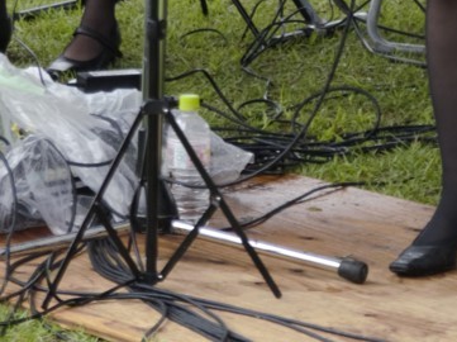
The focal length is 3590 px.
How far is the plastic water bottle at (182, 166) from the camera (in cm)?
793.7
